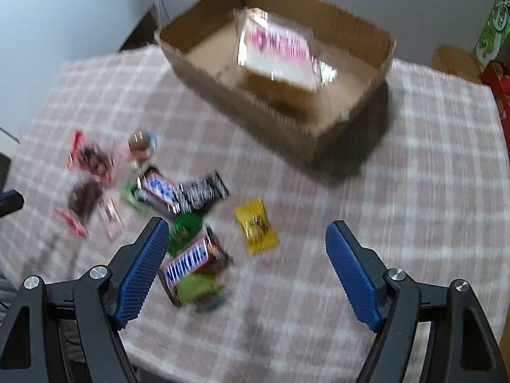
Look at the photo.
**Question:** What's the spatial distance between the black wrapper @ (x=203, y=190) and the tablecloth @ (x=428, y=184)?
1) 22.6 centimeters
2) 35.6 centimeters
**Answer:** 1

**Question:** In the real world, how wide is the yellow candy @ (x=256, y=225)?
**Answer:** 2.6 centimeters

**Question:** Roughly how far is the yellow candy @ (x=256, y=225) from the cardboard box @ (x=350, y=24) in the actual scene?
1) 16.2 centimeters
2) 24.8 centimeters
**Answer:** 2

**Question:** Compute the real length of the yellow candy @ (x=256, y=225).
1) 7.6 centimeters
2) 4.8 centimeters
3) 2.0 centimeters
4) 3.1 centimeters
**Answer:** 2

**Question:** Which is more close to camera, the yellow candy @ (x=256, y=225) or the cardboard box @ (x=350, y=24)?
1) the yellow candy
2) the cardboard box
**Answer:** 1

**Question:** How far from the camera would you say the black wrapper @ (x=203, y=190) is?
1) 2.5 centimeters
2) 5.2 centimeters
3) 11.1 centimeters
4) 23.5 centimeters
**Answer:** 4

